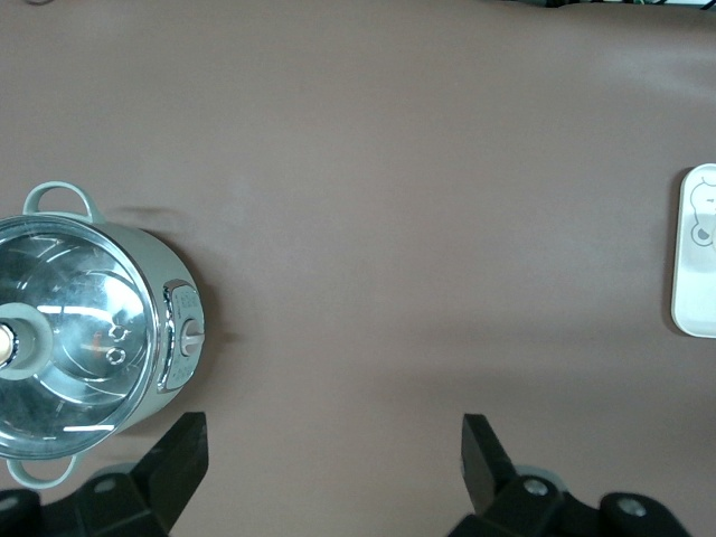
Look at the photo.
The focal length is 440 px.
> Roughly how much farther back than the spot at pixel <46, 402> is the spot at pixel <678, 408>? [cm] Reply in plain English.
The offset in depth of the spot at pixel <678, 408> relative to the spot at pixel <46, 402> is 7.8 cm.
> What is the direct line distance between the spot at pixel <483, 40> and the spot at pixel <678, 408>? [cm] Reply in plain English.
The 3D distance between the spot at pixel <483, 40> and the spot at pixel <678, 408> comes to 53.9 cm.
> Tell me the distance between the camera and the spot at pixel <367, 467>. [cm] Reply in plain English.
The spot at pixel <367, 467> is at a depth of 55.1 cm.
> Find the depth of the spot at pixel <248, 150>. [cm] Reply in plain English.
The picture puts the spot at pixel <248, 150> at a depth of 55.8 cm.
